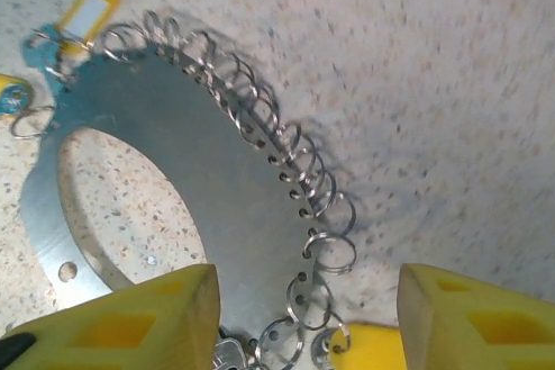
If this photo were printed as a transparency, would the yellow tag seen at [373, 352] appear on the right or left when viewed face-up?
Right
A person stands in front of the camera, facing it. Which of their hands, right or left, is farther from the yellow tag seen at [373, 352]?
Right
